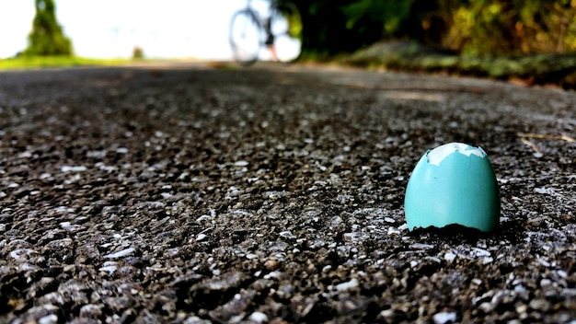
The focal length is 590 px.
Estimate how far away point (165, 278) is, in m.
0.124
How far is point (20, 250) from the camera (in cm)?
13.5
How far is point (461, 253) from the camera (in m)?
0.129
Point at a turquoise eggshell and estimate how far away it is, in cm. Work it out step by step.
Location: (453, 191)
Endpoints: (405, 197), (498, 187)
Size in the image = sqrt((498 - 405)^2 + (197 - 187)^2) = 94 px
Real size ≈ 2.1 cm
Distance = focal length * real size / size in the image = 590 * 2.1 / 94 = 13.2 cm
